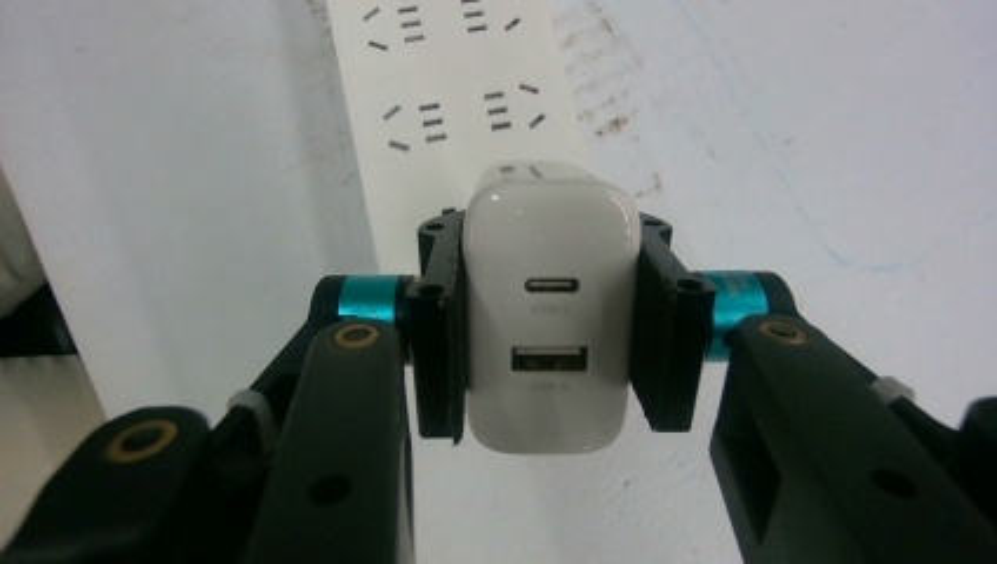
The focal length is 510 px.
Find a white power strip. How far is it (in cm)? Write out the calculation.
Pixel: (459, 95)
Edges: (356, 139), (571, 97)
Apparent size = √((571 − 356)² + (139 − 97)²) = 219 px
Real size ≈ 8.4 cm
Depth = focal length × real size / apparent size = 510 × 8.4 / 219 = 19.6 cm
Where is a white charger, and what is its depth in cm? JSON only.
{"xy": [551, 222], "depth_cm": 9.6}
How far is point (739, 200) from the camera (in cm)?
23.2
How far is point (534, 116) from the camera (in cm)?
19.8
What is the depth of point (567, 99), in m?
0.200
